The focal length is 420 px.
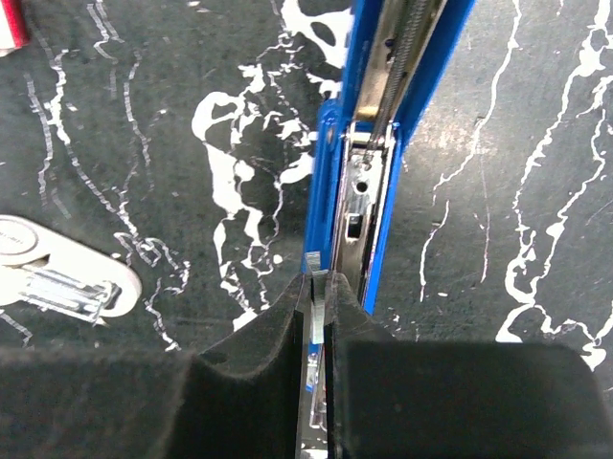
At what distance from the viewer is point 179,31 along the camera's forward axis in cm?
14.3

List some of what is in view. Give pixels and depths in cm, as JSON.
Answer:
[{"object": "opened stapler", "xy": [359, 191], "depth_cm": 13.6}]

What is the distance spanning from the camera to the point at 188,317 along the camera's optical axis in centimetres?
20.9

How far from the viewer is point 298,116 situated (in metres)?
0.155

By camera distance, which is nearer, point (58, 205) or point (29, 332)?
point (58, 205)

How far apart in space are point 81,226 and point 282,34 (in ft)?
0.384

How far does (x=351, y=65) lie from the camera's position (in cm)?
10.3

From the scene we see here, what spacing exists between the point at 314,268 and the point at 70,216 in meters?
0.109

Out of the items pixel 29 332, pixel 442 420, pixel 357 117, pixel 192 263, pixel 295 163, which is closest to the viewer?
pixel 442 420

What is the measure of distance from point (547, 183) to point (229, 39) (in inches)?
5.27

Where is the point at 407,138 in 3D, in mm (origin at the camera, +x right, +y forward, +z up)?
(31, 124, 28)

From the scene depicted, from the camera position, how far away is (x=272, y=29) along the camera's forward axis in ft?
0.461

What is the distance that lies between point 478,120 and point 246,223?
102 mm

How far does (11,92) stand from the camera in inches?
6.18

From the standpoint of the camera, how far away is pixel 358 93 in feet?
0.364

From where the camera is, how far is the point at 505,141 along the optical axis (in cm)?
15.5

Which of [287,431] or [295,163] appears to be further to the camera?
[295,163]

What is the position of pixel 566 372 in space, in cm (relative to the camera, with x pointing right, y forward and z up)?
(2.1, 3.1, -1.1)
